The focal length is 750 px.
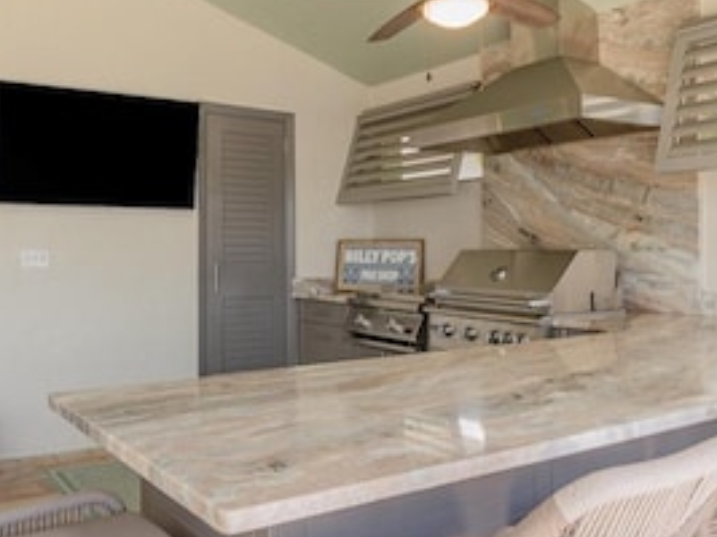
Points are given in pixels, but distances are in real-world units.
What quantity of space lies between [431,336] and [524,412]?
2.76 m

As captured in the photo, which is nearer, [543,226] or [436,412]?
[436,412]

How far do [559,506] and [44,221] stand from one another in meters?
4.20

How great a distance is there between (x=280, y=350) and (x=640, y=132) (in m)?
2.92

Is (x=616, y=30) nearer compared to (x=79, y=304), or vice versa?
(x=616, y=30)

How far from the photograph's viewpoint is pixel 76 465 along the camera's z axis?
432 cm

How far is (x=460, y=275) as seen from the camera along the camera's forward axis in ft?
14.8

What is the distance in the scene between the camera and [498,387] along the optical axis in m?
1.73

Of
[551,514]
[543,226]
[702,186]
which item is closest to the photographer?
[551,514]

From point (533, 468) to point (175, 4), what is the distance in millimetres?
4121

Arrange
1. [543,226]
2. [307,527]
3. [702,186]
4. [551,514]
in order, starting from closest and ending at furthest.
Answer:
1. [551,514]
2. [307,527]
3. [702,186]
4. [543,226]

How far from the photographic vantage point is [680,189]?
12.0ft

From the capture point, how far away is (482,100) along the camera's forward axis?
385cm

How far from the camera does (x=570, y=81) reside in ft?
11.0

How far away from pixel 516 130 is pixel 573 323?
0.97 meters

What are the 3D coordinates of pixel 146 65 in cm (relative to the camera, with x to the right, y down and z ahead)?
(-136, -130, 473)

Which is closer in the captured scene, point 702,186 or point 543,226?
point 702,186

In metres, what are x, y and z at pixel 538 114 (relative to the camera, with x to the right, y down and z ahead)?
(0.83, -0.72, 3.41)

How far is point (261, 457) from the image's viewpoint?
46.9 inches

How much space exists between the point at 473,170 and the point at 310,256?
1.47 meters

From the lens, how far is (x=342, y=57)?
5.32 meters

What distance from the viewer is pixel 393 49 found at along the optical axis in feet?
16.4

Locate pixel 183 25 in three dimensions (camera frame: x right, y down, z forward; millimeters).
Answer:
(-1148, -1608, 4865)
